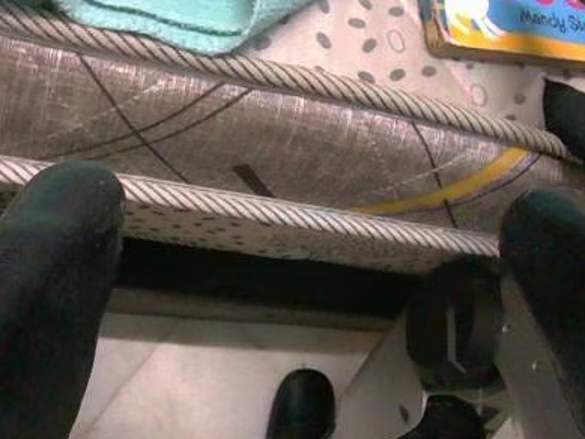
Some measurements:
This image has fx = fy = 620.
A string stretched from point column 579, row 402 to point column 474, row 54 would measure 22.8 cm.
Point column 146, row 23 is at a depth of 21.5 cm.
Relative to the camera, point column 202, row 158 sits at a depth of 25.8 cm.
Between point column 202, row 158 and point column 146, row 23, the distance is 6.4 cm.
